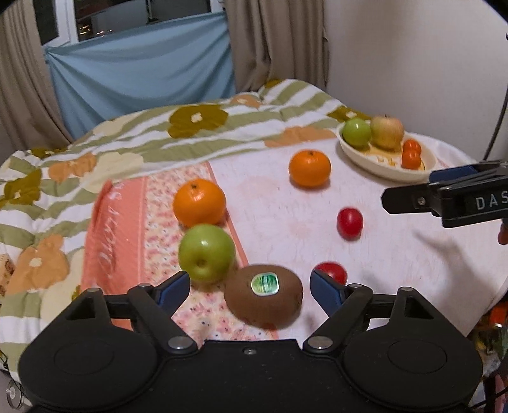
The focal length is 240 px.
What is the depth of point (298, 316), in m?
0.192
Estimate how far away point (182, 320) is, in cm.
19.3
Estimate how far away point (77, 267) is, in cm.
47.7
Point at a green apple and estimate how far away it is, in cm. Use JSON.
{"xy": [206, 253], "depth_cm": 19.5}
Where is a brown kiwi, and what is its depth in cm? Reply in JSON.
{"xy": [264, 295], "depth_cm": 17.0}
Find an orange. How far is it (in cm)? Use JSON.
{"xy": [199, 202], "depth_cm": 24.9}
